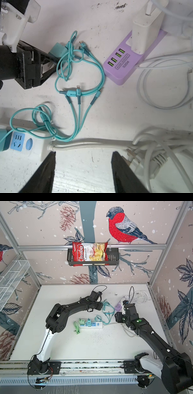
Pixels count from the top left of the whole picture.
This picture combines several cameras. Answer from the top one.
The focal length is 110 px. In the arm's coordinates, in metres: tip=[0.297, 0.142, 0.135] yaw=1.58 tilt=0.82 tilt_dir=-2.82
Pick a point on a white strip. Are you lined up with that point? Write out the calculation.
White strip: at (37, 145)
Going straight down, the gripper lands at: (103, 143)
Offset right in the picture ≈ -0.128 m
Offset up in the picture ≈ -0.005 m
Picture right, in the arm's axes = (cos(yaw), sin(yaw)) = (cos(1.58), sin(1.58)) = (-0.009, 1.000)
Picture up, in the arm's axes = (-sin(yaw), cos(yaw)) = (-1.000, -0.009)
Move = offset right * picture right + offset up * picture up = -0.128 * (-0.009, 1.000) + (-0.005) * (-1.000, -0.009) = (0.006, -0.128) m
Target = tip + move = (0.297, 0.142) + (0.006, -0.128) = (0.303, 0.014) m
Length of the move = sqrt(0.006^2 + (-0.128)^2) = 0.128 m
Lined up (within 0.02 m)? 0.128 >= 0.02, so no
